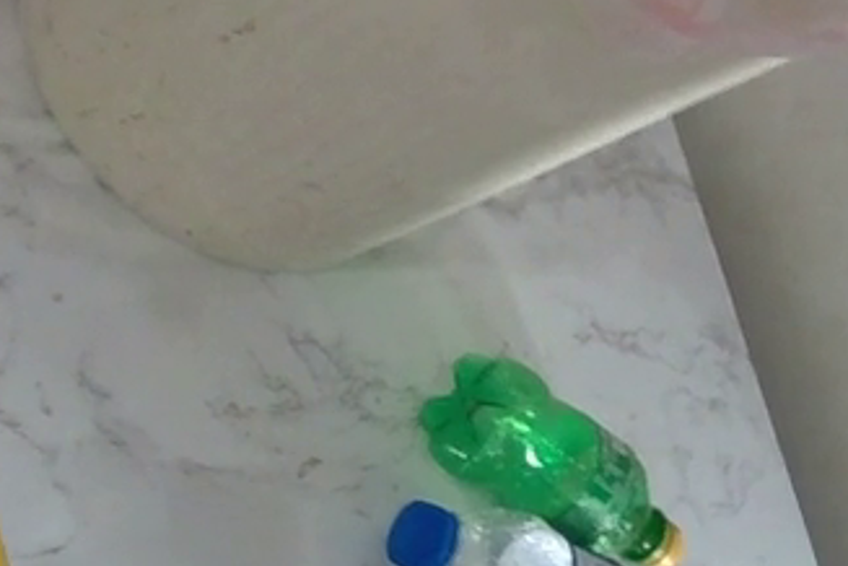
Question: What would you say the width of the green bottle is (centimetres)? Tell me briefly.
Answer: Around 5.2 centimetres across.

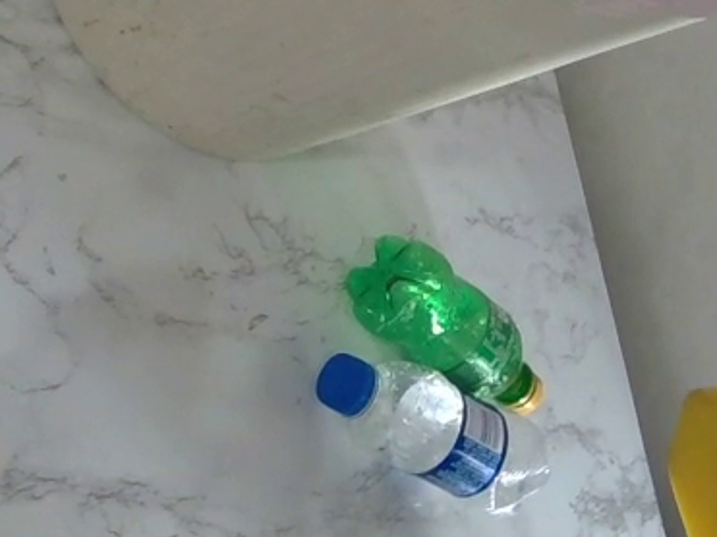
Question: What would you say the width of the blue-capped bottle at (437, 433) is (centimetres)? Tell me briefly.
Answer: Around 5.4 centimetres across.

